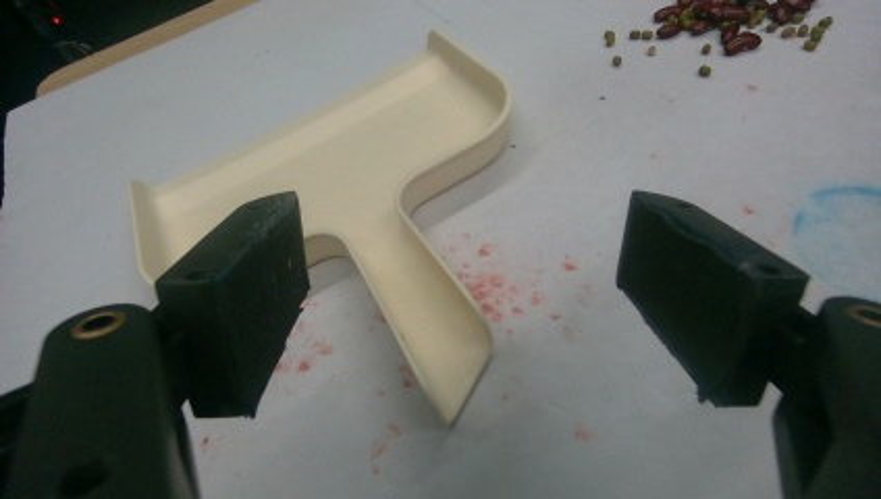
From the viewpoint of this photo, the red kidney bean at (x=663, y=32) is 23.1 cm away.
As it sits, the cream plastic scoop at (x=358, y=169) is 1.6 cm tall.
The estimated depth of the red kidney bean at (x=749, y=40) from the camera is 21.5 cm.
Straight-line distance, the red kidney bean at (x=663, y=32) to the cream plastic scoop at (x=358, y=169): 17.2 cm.
